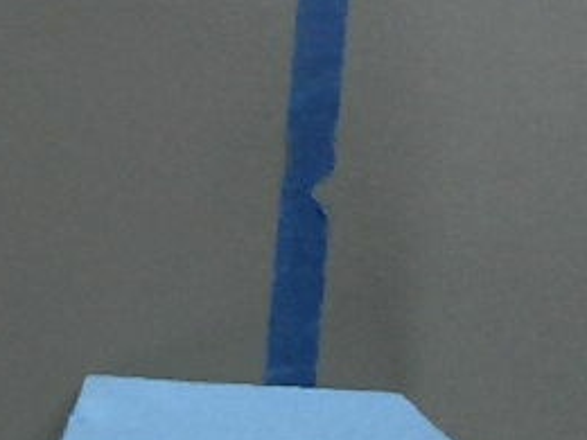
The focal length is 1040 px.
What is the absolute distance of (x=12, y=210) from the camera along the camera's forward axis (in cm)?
19.0

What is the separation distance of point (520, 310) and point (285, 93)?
0.196ft

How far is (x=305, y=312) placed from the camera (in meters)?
0.199

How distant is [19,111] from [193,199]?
0.036 metres

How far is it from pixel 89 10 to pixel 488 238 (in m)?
0.086

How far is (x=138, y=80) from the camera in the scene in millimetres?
192

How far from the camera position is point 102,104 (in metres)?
0.191

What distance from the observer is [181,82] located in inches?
7.62

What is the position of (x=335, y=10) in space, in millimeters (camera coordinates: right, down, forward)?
(8, -40, 197)

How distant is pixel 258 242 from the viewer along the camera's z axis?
197mm

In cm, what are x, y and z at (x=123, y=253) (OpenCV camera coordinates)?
(-3.2, 0.6, 19.3)

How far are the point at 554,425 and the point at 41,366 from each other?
9.6 cm

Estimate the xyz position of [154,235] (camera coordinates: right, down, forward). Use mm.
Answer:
(-26, 3, 194)

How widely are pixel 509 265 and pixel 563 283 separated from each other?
11mm

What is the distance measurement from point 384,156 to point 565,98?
0.036 metres

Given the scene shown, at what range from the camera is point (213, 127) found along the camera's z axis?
0.195 metres

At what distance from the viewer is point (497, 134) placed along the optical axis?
8.00 inches

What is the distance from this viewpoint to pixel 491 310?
205mm
